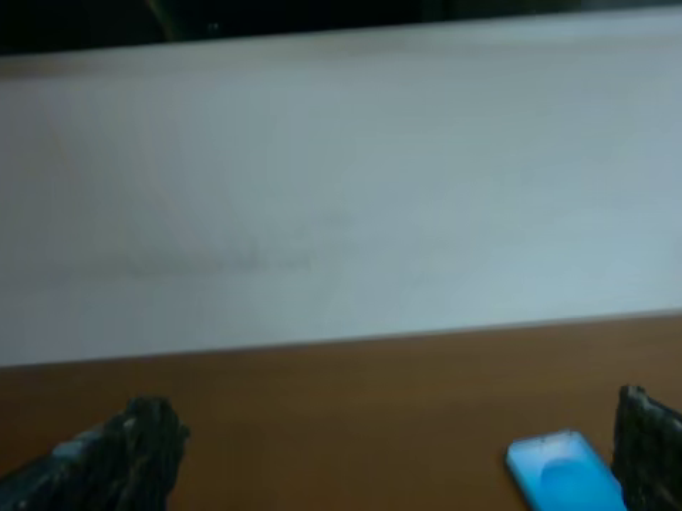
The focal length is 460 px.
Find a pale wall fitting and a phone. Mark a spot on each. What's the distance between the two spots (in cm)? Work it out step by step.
Pale wall fitting: pixel (300, 189), depth: about 56.0 cm
Phone: pixel (564, 477), depth: about 39.0 cm
Difference in the image plane: about 37.5 cm
Depth difference = 56.0 - 39.0 = 17.0 cm
Distance = sqrt(difference in the image plane^2 + depth difference^2) = sqrt(37.5^2 + 17.0^2) = 41.2 cm
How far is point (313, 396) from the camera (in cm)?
52.1
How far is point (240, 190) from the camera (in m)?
0.56
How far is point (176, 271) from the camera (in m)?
0.59
